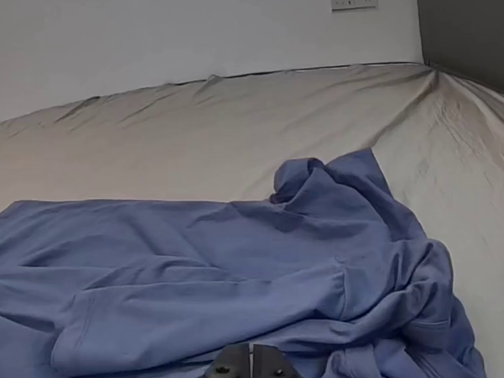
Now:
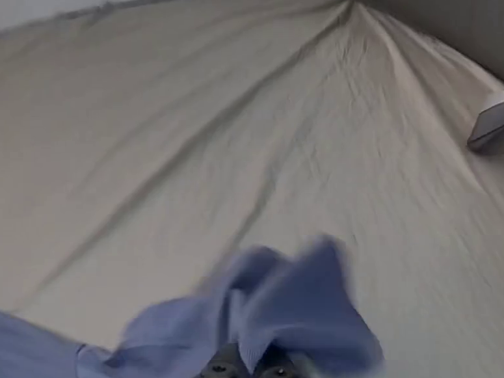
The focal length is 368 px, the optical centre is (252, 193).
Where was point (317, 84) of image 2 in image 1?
[425, 135]
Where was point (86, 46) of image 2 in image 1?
[205, 108]
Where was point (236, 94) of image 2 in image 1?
[358, 142]
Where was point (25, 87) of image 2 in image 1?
[154, 137]
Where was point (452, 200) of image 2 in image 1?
out of view
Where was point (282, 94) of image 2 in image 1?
[398, 142]
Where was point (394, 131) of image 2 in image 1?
[496, 165]
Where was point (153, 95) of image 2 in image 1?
[284, 143]
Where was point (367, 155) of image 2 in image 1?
[479, 182]
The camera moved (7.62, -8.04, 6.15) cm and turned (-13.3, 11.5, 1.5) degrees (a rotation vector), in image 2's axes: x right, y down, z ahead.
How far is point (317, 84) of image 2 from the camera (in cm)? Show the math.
Match in image 1: (425, 135)
Lens distortion: too large to triangulate
Depth by eye ~ 52.5 cm
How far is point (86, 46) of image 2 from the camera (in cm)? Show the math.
Match in image 1: (205, 108)
Lens distortion: too large to triangulate
Depth by eye ~ 76.6 cm
